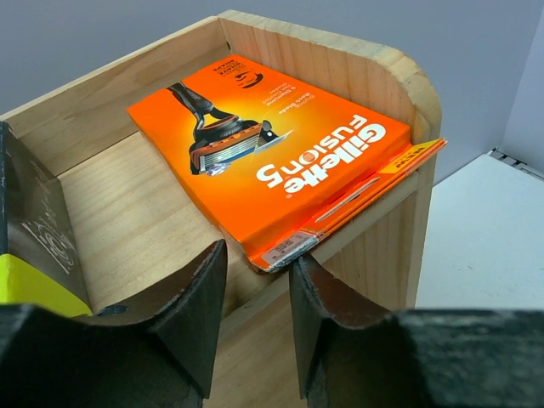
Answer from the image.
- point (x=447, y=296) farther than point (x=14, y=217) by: 40.6cm
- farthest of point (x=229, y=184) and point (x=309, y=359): point (x=229, y=184)
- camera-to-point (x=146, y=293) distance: 8.7cm
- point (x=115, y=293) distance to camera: 16.3cm
